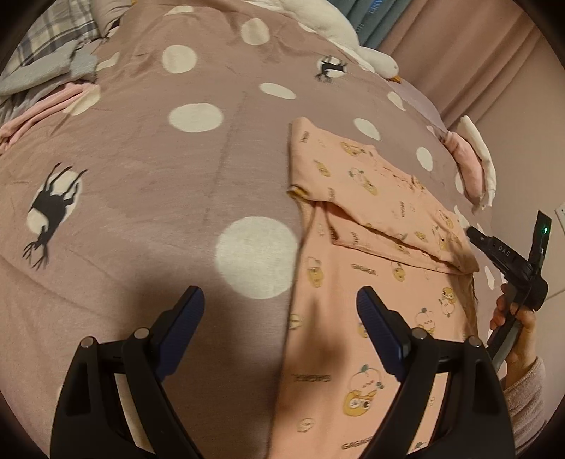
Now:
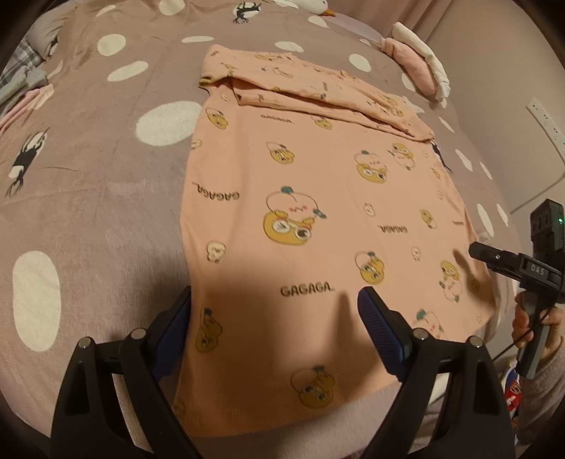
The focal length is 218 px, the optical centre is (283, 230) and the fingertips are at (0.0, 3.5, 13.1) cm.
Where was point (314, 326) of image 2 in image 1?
out of view
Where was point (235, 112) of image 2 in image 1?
[328, 255]
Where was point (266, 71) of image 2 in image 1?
[353, 179]
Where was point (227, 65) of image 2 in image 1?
[321, 166]
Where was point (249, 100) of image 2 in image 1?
[344, 242]
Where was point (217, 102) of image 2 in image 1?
[315, 241]
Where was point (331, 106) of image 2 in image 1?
[407, 246]
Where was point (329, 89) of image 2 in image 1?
[405, 214]
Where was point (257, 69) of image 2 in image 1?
[346, 175]
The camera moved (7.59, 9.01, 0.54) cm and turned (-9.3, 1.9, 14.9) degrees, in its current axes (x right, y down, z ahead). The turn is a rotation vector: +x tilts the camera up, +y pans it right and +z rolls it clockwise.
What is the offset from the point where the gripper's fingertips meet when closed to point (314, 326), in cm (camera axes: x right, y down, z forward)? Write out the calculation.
Same point in image 1: out of view, so can't triangulate
Depth ≈ 10.6 cm
Right of the camera ≈ 1.6 cm
Down from the camera ≈ 5.0 cm
Offset = (right, down, depth) - fingertips = (1.6, 5.0, 10.6) - (0.0, 3.5, 13.1) = (1.6, 1.5, -2.5) cm
If I closed now, would that point be between the fingertips? maybe
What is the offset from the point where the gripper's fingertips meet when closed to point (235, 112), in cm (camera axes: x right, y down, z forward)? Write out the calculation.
Same point in image 1: (328, 255)
Lens distortion: too large to triangulate
Depth ≈ 17.0 cm
Right of the camera ≈ -4.3 cm
Down from the camera ≈ -10.5 cm
Offset = (right, down, depth) - fingertips = (-4.3, -10.5, 17.0) - (0.0, 3.5, 13.1) = (-4.3, -14.0, 3.9) cm
If I closed now, would that point be between the fingertips? no
